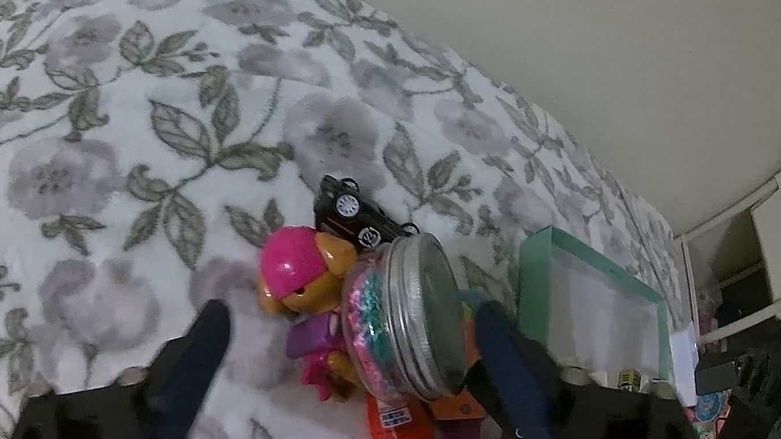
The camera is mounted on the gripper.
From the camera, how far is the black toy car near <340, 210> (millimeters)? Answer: Seen from the camera, the black toy car near <340, 210> lies at a depth of 165 millimeters.
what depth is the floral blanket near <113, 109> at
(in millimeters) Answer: In this image, the depth of the floral blanket near <113, 109> is roughly 173 millimeters.
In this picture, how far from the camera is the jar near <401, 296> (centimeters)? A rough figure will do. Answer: The jar near <401, 296> has a depth from the camera of 11 centimeters.
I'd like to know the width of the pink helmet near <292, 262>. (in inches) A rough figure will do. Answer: The pink helmet near <292, 262> is roughly 1 inch across.
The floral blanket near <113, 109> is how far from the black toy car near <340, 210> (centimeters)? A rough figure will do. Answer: The direct distance between the black toy car near <340, 210> and the floral blanket near <113, 109> works out to 15 centimeters.
